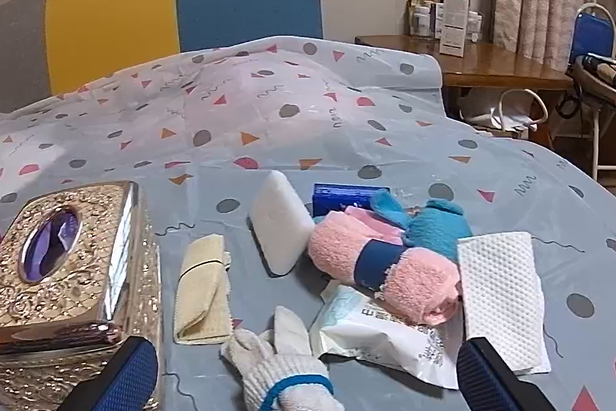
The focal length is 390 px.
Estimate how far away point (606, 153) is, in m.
1.535
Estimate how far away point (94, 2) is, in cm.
81.7
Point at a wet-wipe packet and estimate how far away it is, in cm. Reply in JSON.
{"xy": [379, 335], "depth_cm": 25.5}
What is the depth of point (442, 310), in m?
0.269
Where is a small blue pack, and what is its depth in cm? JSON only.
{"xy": [350, 198], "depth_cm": 36.9}
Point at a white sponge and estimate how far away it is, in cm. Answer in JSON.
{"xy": [280, 220], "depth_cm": 36.5}
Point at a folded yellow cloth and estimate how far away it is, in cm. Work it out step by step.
Position in the image: (203, 290)
Opposite edges: (176, 289), (229, 289)
Span in pixels = 229 − 176 = 53 px
True span ≈ 4.5 cm
Distance = focal length × true span ÷ span in pixels = 390 × 4.5 ÷ 53 = 33.1 cm
